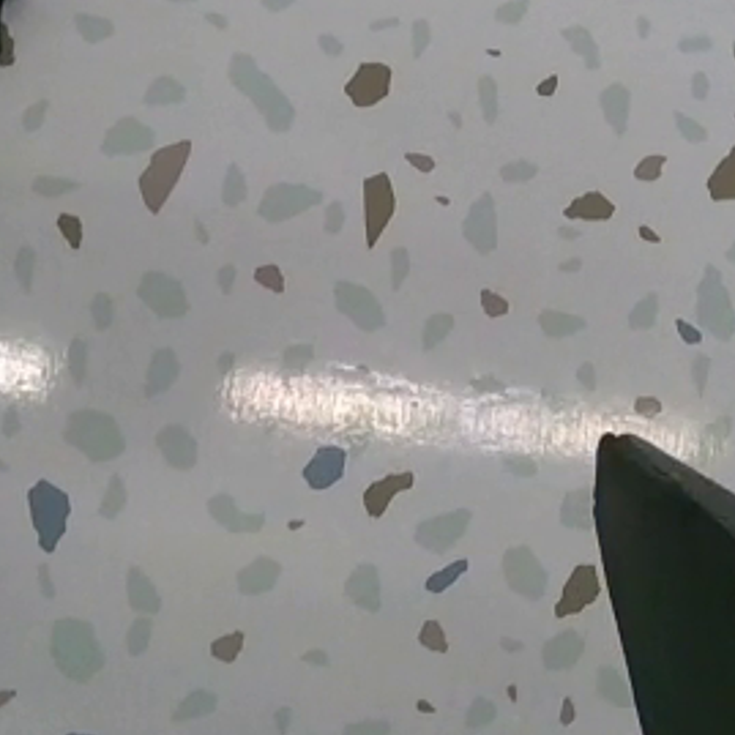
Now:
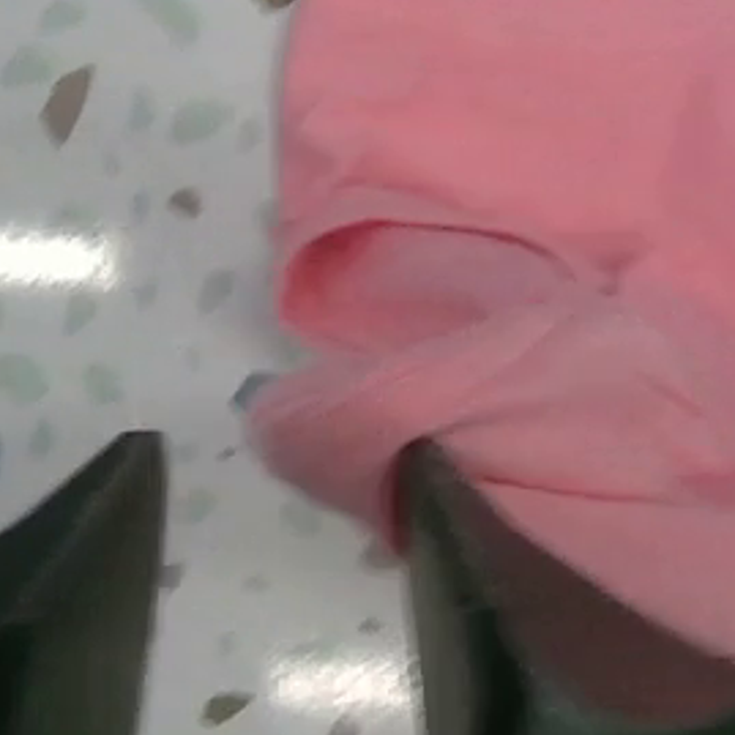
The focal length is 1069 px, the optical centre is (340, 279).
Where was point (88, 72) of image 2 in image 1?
[185, 147]
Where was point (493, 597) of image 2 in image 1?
on the gripper
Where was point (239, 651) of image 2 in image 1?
[294, 727]
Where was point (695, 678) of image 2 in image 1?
on the gripper
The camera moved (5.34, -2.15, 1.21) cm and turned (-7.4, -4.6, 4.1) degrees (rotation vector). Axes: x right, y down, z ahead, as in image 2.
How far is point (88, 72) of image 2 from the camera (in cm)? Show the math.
In image 1: (185, 147)
Lens distortion: small
Without the rotation = (185, 147) rotated by (7.4, 4.6, -4.1) degrees = (255, 14)
Parallax in x = 255 − 88 = 167 px
Pixels from centre = 255 − 340 = -85 px
Depth = (focal length × move right − pixels from centre × move ahead) / parallax = (1069 × 5.34 − (-85) × 1.21) / 167 = (5708.46 − (-102.85)) / 167 = 5811.31 / 167 = 34.8 cm
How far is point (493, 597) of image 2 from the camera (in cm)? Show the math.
In image 1: it moves with the camera, so can't triangulate
Depth by eye ≈ 8.8 cm
